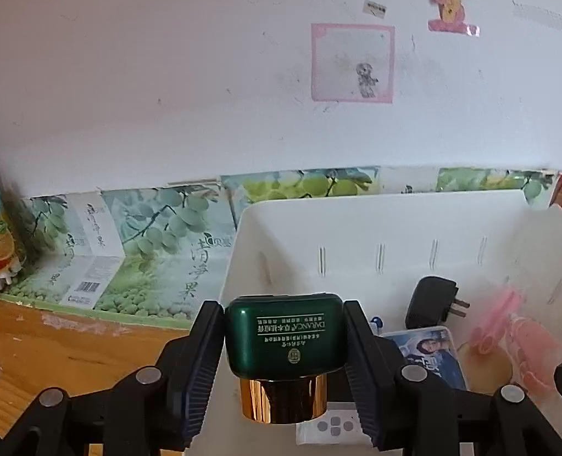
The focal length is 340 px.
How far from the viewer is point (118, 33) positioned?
0.255m

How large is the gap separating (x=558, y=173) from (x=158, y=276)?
0.465 meters

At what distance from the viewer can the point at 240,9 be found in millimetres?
241

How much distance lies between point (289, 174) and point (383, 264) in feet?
0.429

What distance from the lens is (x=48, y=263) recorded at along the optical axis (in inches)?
15.82

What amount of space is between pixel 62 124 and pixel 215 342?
0.347m

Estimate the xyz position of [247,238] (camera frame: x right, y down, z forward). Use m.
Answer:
(-0.028, 0.009, 0.278)

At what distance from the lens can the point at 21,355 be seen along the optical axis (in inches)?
10.49

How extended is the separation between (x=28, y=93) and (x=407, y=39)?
0.407 meters

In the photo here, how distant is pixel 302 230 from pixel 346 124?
105mm

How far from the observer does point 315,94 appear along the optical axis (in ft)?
0.910

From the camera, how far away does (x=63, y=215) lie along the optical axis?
0.380 metres

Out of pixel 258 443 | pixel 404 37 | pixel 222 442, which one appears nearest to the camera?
pixel 222 442

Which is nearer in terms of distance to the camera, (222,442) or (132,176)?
(222,442)

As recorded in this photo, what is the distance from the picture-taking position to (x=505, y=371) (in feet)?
0.644

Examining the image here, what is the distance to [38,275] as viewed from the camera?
1.252ft

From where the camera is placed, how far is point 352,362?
9.1 cm

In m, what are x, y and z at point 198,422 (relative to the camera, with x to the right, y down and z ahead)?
(-0.020, 0.048, 0.071)

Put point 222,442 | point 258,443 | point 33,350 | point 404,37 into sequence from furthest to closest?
point 33,350 > point 404,37 > point 258,443 > point 222,442

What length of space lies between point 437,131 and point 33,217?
1.692 ft

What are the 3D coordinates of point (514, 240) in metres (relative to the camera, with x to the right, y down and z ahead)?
(0.254, 0.015, 0.304)

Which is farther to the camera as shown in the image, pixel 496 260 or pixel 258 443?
pixel 496 260

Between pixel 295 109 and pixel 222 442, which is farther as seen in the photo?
pixel 295 109
